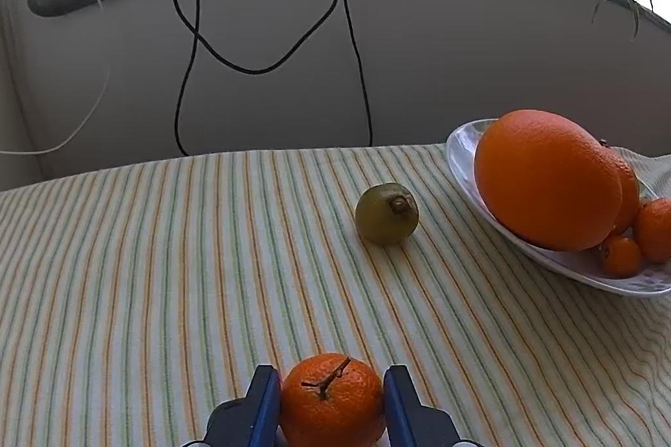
Which is narrower in reality: the large orange near x=546, y=178 or the green fruit near x=388, y=214?
The green fruit
Tell me: right or left, which way does the large orange near x=546, y=178 have to move to be centred across the width of the photo?
Left
Where the large orange near x=546, y=178 is the reference, is the cloth near x=79, y=322 right or left of it in the photo?
Left
